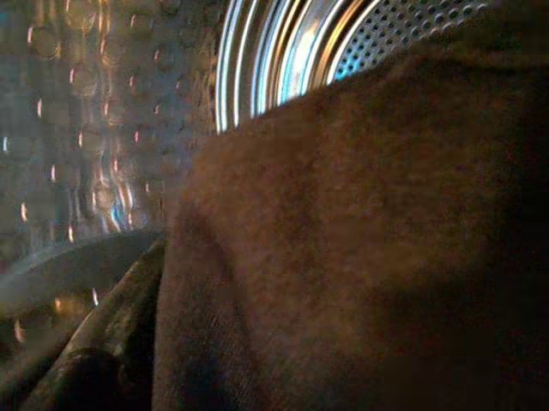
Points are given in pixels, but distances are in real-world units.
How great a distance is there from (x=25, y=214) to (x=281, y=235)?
0.291 metres

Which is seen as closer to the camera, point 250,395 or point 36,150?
point 250,395

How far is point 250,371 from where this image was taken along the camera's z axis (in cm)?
6.1

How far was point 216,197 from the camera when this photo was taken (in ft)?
0.207

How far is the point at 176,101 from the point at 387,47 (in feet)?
0.893

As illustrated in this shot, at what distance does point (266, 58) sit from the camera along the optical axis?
1.536ft

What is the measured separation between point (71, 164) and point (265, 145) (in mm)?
320

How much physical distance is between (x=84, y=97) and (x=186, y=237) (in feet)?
1.077

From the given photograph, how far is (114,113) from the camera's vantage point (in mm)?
356

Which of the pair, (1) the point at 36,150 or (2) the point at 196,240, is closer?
(2) the point at 196,240

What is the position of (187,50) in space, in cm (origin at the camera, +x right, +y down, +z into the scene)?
(-10.6, -18.6, 41.9)

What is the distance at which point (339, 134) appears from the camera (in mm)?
61

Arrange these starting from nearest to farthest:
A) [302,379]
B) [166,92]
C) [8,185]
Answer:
[302,379] → [8,185] → [166,92]

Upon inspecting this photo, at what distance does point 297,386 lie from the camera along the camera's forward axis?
0.191 ft

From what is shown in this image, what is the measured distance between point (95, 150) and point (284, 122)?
0.332 metres

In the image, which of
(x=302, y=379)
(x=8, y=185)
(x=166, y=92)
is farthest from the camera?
(x=166, y=92)

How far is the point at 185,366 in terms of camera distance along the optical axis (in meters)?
0.060

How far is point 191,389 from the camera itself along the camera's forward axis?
60 millimetres

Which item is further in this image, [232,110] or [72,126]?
[232,110]

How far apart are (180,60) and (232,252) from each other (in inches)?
16.08

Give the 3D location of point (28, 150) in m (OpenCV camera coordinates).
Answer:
(-0.202, -0.043, 0.282)

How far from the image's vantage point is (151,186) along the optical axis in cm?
39.7

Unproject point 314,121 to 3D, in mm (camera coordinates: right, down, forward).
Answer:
(7, -15, 64)
